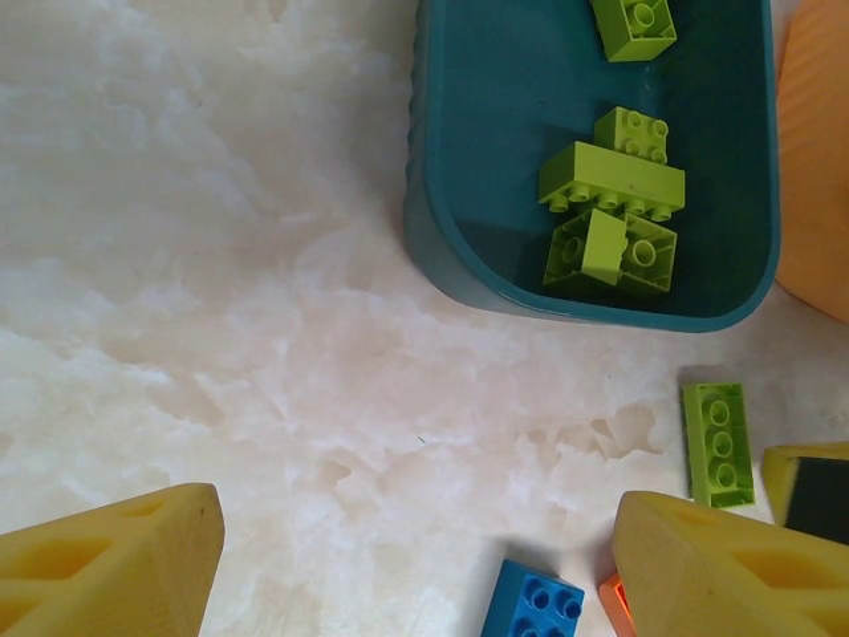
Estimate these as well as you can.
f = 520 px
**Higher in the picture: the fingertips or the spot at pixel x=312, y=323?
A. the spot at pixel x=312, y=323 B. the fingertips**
A

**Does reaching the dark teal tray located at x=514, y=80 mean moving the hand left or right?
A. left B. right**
B

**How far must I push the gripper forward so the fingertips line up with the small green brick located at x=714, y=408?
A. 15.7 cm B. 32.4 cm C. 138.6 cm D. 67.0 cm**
A

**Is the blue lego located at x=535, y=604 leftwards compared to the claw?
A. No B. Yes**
A

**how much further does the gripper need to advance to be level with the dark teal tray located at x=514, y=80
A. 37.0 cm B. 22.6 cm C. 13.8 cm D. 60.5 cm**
B

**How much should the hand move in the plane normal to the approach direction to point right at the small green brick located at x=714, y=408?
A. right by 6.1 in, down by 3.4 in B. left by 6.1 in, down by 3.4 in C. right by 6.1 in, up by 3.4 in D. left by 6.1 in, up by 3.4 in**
A

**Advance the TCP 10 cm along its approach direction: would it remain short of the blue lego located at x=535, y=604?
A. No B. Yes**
A

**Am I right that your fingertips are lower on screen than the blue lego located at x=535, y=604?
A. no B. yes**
A

